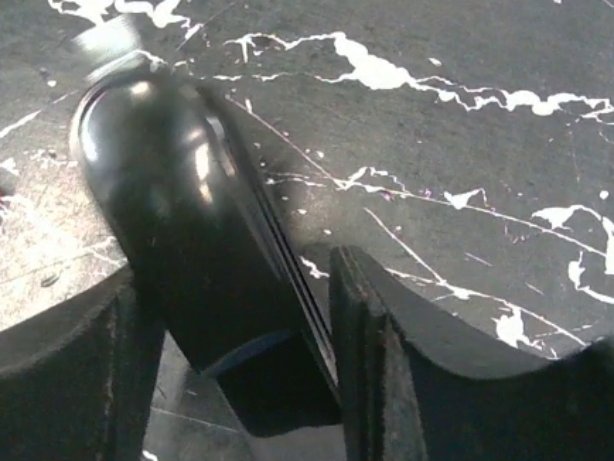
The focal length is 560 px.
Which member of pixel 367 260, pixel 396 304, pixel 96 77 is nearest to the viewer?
pixel 396 304

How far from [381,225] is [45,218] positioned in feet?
0.355

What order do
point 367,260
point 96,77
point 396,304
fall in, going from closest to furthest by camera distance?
point 396,304 < point 367,260 < point 96,77

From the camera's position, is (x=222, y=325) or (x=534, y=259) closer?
(x=222, y=325)

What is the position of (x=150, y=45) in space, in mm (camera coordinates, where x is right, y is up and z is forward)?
(-51, 60, 176)

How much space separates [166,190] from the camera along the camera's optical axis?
0.348ft

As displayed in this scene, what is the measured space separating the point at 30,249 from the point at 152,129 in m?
0.094

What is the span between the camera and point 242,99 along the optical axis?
0.590ft

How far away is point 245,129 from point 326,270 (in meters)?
0.053

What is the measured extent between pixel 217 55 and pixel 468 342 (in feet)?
0.433

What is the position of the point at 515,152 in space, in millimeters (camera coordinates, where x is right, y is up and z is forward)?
(71, 27, 190)

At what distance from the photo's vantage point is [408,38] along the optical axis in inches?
7.31

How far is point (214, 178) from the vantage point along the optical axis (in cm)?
10.8

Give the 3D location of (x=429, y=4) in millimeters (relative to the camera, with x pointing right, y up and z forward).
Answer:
(42, 77, 186)

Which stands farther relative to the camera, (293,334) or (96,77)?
(96,77)

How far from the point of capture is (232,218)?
110 millimetres

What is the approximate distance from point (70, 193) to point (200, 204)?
0.086 m

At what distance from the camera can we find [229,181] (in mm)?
109

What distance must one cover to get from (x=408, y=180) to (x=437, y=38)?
0.049 meters

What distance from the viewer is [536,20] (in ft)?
0.626

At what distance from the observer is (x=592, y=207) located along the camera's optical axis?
0.635ft

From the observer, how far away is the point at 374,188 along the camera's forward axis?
7.29 inches

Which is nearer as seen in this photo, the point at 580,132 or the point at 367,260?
the point at 367,260
